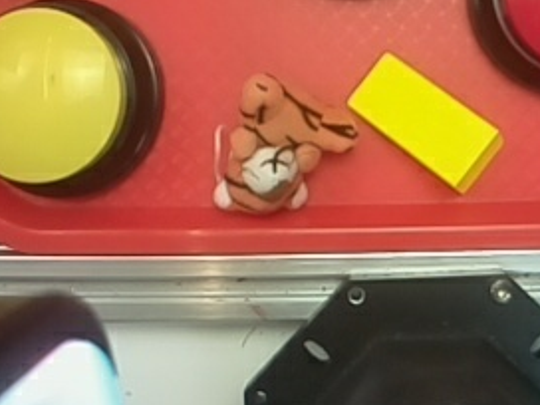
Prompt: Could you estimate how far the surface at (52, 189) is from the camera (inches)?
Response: Close to 11.4 in.

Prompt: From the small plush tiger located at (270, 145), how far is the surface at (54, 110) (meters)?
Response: Roughly 0.085 m in a straight line.

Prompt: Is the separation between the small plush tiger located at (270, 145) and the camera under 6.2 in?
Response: Nope

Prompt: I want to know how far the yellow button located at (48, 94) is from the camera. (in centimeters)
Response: It's 26.5 cm away.

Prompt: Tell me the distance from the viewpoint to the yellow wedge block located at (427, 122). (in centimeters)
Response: Maybe 26.8 cm.

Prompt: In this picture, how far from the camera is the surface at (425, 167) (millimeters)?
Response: Depth: 277 mm.

